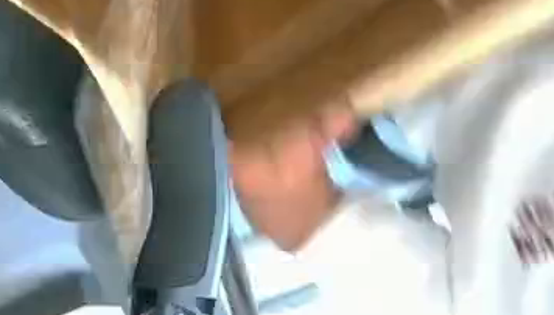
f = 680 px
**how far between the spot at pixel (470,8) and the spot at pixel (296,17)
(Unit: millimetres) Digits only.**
59

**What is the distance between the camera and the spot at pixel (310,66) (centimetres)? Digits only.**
28

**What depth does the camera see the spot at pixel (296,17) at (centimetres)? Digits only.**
25

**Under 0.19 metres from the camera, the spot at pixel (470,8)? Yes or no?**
No

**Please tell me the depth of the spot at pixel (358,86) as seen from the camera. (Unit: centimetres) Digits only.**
27

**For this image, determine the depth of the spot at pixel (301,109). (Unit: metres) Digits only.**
0.28

